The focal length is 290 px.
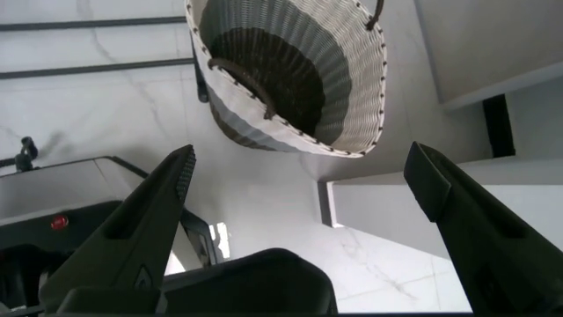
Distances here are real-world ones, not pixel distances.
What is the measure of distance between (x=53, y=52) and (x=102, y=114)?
0.233m

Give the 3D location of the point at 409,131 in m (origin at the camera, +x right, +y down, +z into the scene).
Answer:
(0.504, -0.108, 1.099)

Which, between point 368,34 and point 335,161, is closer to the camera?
point 368,34

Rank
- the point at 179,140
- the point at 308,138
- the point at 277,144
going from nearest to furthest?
the point at 308,138 → the point at 277,144 → the point at 179,140

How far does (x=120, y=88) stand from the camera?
88.6cm

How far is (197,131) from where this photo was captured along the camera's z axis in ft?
3.042

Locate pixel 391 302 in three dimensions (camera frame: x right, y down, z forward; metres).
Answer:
(0.411, 0.519, 1.031)

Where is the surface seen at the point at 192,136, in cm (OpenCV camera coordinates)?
(-28.0, -7.6, 92.3)

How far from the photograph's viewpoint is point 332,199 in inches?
35.24

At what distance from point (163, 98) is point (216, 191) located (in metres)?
0.345

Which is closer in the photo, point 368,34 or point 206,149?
point 368,34

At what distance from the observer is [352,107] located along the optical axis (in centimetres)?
69.0

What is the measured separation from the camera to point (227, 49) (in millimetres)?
843

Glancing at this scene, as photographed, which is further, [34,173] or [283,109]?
[283,109]

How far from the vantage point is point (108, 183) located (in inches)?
24.94

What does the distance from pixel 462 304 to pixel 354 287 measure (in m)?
0.464

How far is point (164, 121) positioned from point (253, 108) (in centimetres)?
48.8

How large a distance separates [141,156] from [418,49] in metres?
1.099

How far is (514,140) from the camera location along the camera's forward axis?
1.069 m

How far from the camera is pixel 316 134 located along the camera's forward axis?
0.850 m

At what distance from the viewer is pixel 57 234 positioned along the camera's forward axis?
0.618 m

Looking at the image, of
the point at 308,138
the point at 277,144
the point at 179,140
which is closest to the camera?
the point at 308,138

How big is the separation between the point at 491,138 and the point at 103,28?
4.877ft
